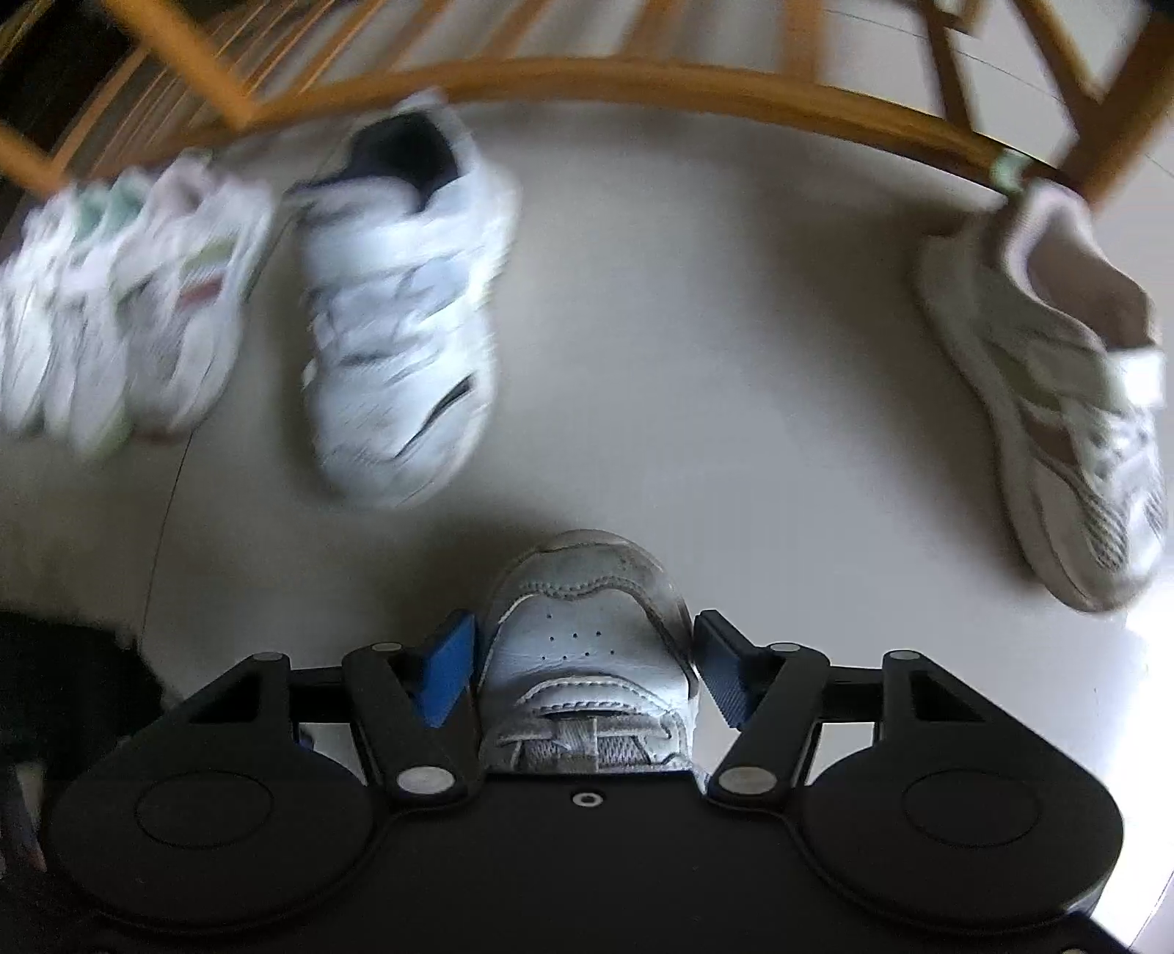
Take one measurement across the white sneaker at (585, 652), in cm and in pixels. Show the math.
Actual size ≈ 5.4 cm
Endpoints: (478, 654), (691, 651)
Size in pixels = √((691 − 478)² + (654 − 651)²) = 213 px
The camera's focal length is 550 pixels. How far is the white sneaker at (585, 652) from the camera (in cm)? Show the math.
Distance = focal length × actual size ÷ size in pixels = 550 × 5.4 ÷ 213 = 13.9 cm
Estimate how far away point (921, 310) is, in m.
0.182
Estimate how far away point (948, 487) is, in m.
0.172
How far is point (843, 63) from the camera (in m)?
0.207
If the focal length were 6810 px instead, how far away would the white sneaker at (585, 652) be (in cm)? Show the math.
Distance = focal length × actual size ÷ size in pixels = 6810 × 5.4 ÷ 213 = 172.6 cm
